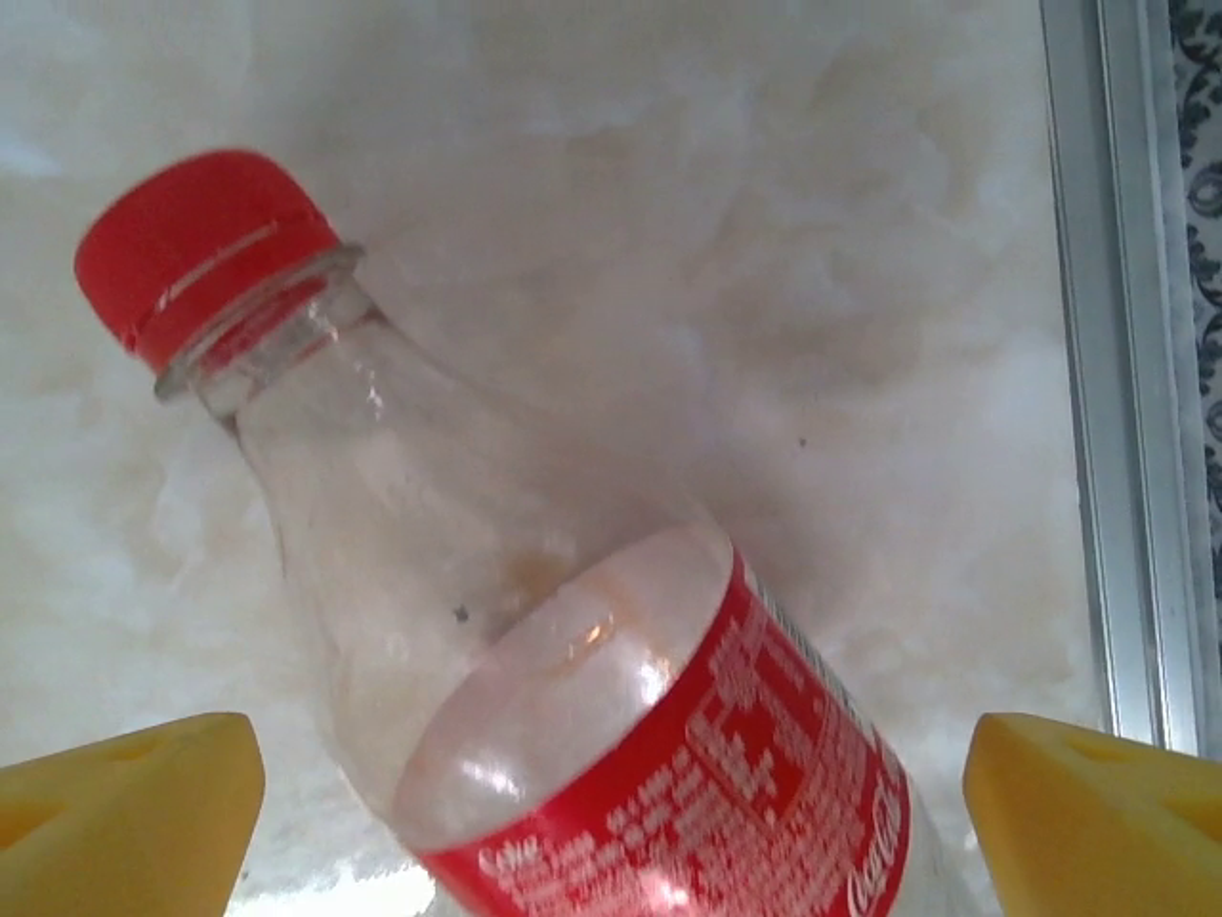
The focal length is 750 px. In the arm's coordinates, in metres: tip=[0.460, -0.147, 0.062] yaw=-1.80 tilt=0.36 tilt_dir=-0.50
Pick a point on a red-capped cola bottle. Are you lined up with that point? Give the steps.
Red-capped cola bottle: pixel (573, 631)
Spot straight below the gripper: (616, 750)
Error right in the picture ~ -0.005 m
Error up in the picture ~ 0.016 m
Picture right, in the arm's axes = (cos(yaw), sin(yaw)) = (cos(-1.80), sin(-1.80)) = (-0.227, -0.974)
Picture up, in the arm's axes = (-sin(yaw), cos(yaw)) = (0.974, -0.227)
Move = error right * picture right + error up * picture up = -0.005 * (-0.227, -0.974) + 0.016 * (0.974, -0.227) = (0.017, 0.001) m
Goal = tip + move = (0.460, -0.147) + (0.017, 0.001) = (0.477, -0.146) m
Distance to move = sqrt(0.017**2 + 0.001**2) = 0.017 m
Lined up (within 0.02 m)? 0.017 < 0.02, so yes
